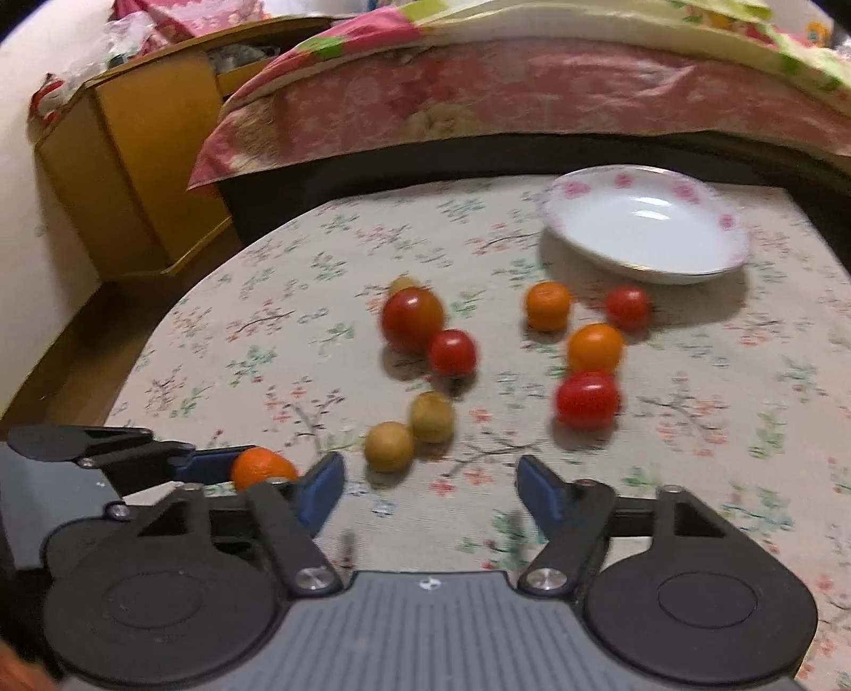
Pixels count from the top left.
Is the small tan round fruit seen at (432, 416) thinner than 0.011 meters across? Answer: No.
Using the wrist camera's axes, express the position of the red oval tomato seen at (453, 356) relative to the small tan round fruit seen at (432, 416) as left/right, up/down and forward/back distances. Answer: 0.012 meters to the right, 0.031 meters up, 0.024 meters forward.
Quick check: is the red oval tomato seen at (453, 356) more than 0.01 meters wide? Answer: Yes.
